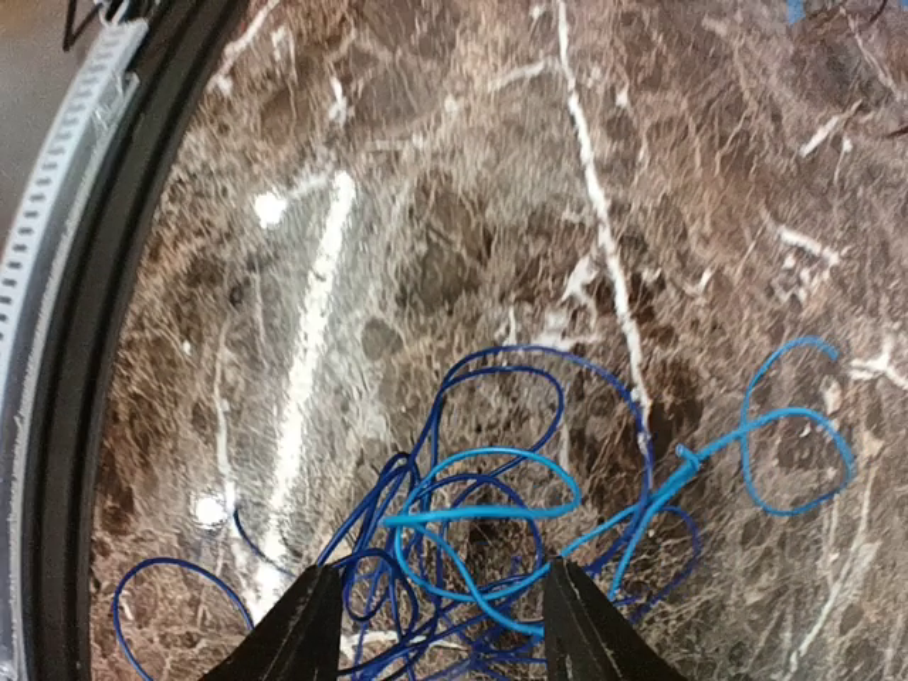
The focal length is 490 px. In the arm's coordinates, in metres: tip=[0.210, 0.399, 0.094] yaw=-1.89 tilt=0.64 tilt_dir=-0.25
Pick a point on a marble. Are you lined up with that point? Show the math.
Marble: at (650, 187)
Spot straight below the gripper: (454, 523)
Gap right in the picture ≈ 0.086 m
Gap up in the picture ≈ 0.135 m
Picture right, in the arm's axes = (cos(yaw), sin(yaw)) = (cos(-1.89), sin(-1.89)) = (-0.314, -0.949)
Picture up, in the arm's axes = (-sin(yaw), cos(yaw)) = (0.949, -0.314)
Move = gap right * picture right + gap up * picture up = 0.086 * (-0.314, -0.949) + 0.135 * (0.949, -0.314) = (0.101, -0.124) m
Target = tip + move = (0.210, 0.399) + (0.101, -0.124) = (0.311, 0.275) m
Length of the move = sqrt(0.101^2 + (-0.124)^2) = 0.160 m
Lined up (within 0.02 m)? 0.160 >= 0.02, so no
